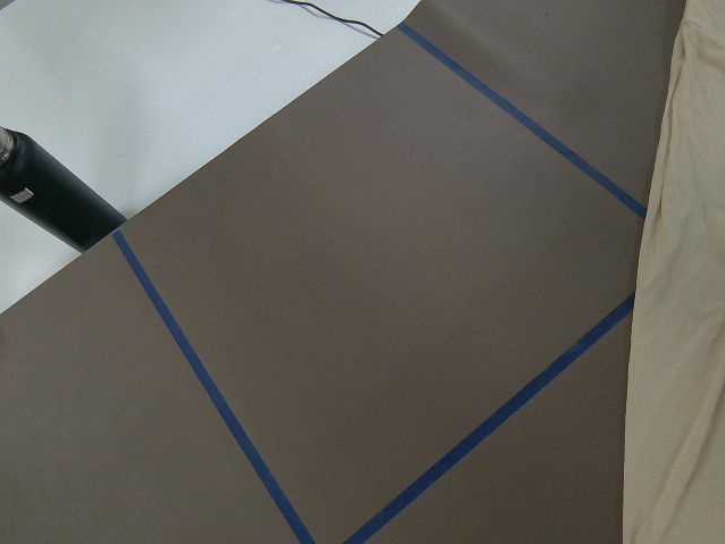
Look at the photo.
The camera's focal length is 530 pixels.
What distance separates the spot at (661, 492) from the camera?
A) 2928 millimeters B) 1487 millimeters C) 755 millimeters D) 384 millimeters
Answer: D
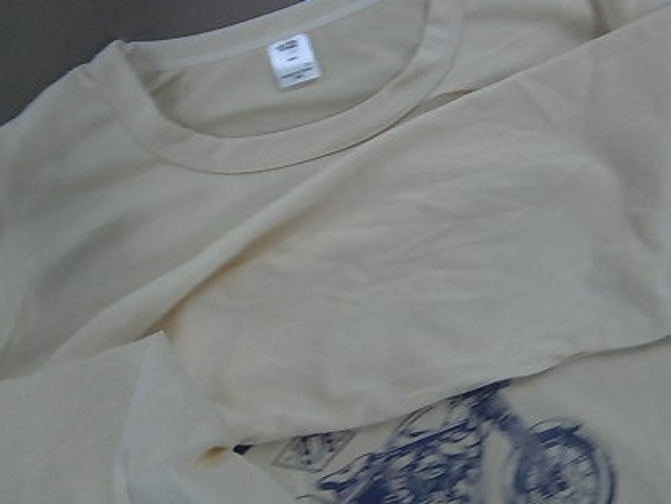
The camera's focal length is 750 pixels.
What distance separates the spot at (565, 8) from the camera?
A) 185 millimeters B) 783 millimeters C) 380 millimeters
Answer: C
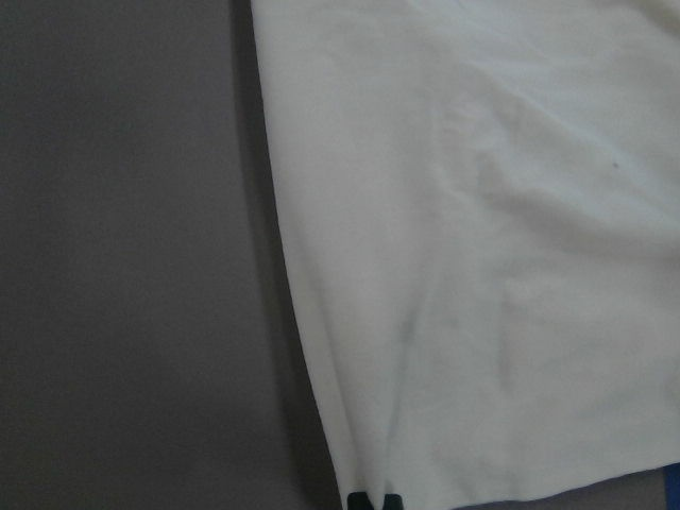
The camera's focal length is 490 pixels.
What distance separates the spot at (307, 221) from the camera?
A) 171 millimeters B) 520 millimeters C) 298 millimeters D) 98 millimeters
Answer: A
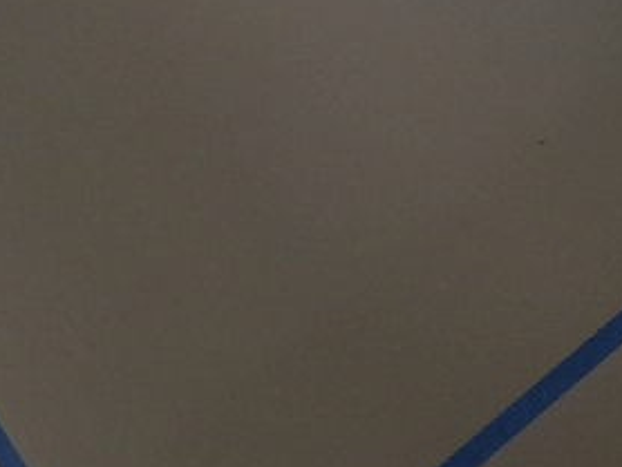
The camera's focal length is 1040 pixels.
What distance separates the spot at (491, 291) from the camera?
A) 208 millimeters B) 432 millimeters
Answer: B
